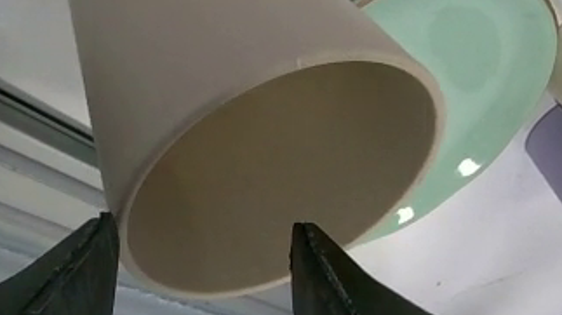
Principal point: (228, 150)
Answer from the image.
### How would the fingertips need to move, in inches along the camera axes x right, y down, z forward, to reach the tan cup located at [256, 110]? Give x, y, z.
(0.6, -1.2, 2.7)

